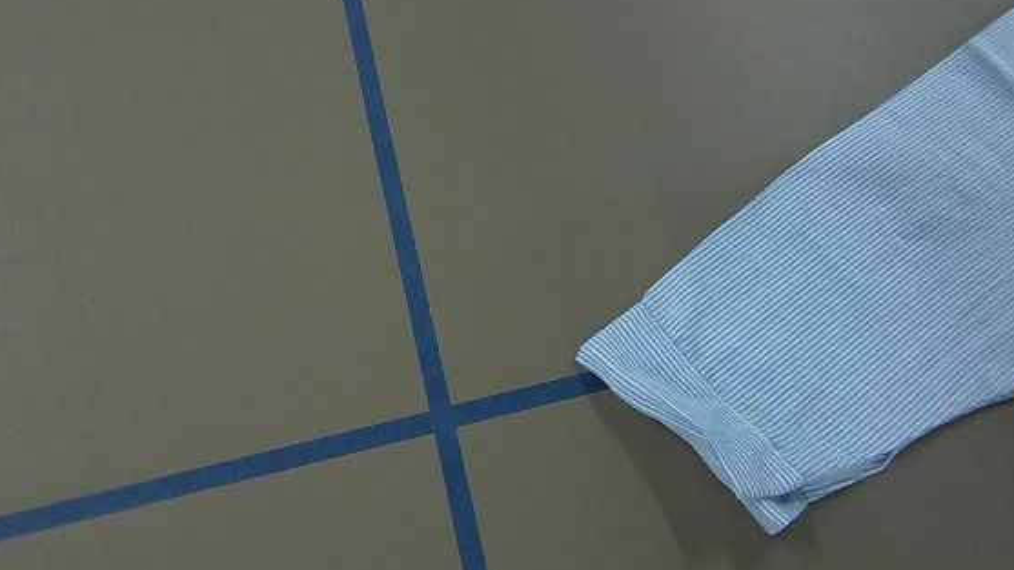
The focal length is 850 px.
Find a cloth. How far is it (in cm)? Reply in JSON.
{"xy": [907, 285], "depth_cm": 41.6}
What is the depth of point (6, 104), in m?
0.441
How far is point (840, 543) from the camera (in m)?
0.370
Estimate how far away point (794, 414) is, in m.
0.388
